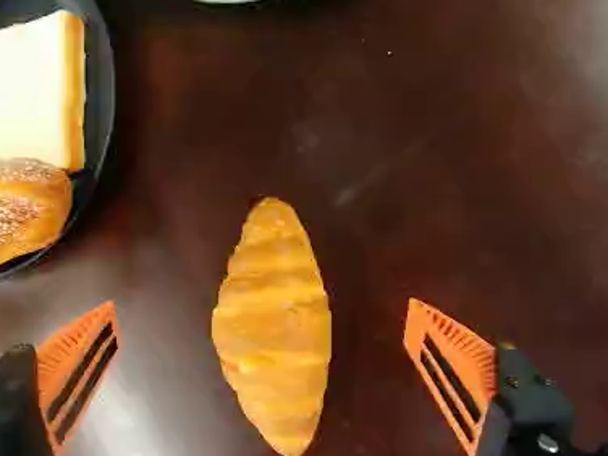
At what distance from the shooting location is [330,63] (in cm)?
23.7

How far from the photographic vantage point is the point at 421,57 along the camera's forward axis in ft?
0.751

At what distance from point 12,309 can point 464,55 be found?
352 mm

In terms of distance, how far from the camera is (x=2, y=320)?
0.271 meters

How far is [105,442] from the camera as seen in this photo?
255 mm

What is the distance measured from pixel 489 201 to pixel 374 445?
15.2 cm

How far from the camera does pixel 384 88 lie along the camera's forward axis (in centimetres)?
23.2

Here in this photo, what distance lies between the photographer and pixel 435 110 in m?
0.227

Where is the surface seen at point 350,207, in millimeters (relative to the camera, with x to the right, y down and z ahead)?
(26, -12, 233)

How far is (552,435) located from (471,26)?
203mm

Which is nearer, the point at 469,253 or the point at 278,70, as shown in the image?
the point at 469,253

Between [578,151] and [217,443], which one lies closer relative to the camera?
[578,151]

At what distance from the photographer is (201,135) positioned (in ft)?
0.819

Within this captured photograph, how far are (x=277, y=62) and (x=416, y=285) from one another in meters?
0.159

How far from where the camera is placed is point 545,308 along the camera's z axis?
0.707 feet

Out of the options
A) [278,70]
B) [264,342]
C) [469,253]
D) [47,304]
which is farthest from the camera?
[47,304]

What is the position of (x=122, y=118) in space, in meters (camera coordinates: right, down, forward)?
(-0.128, -0.078, 0.260)

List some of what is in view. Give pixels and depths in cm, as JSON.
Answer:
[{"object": "croissant", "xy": [272, 329], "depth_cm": 19.6}, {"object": "table", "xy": [571, 190], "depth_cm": 21.5}, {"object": "round black dish", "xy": [99, 73], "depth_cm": 25.5}]
